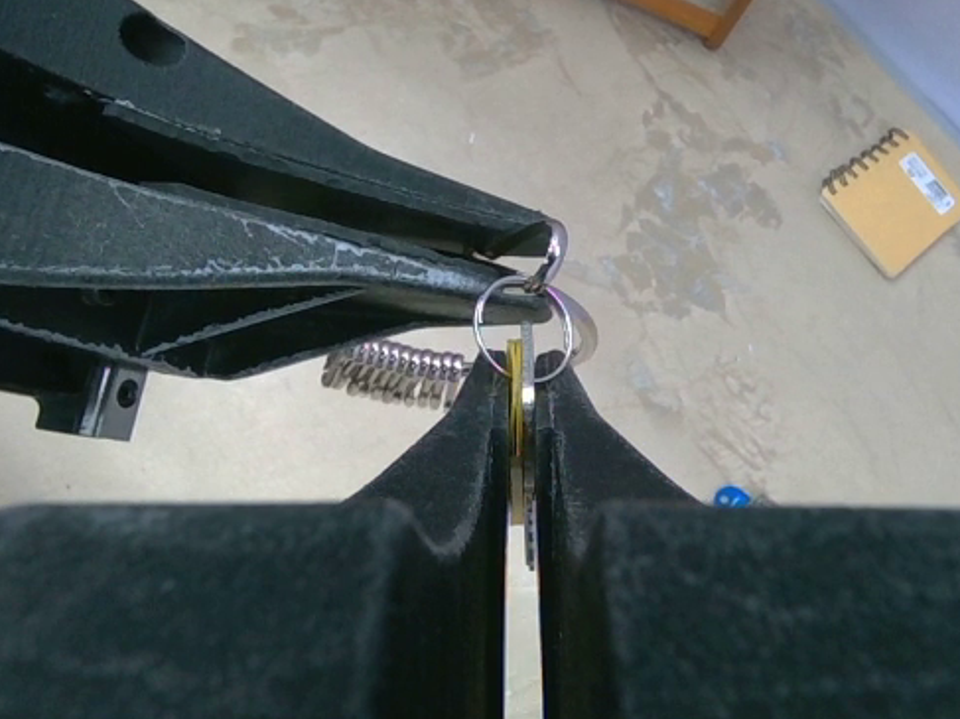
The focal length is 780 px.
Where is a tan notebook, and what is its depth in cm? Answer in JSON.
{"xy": [891, 197], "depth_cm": 56.9}
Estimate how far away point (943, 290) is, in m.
0.562
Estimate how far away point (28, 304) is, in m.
0.122
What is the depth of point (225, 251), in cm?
11.9
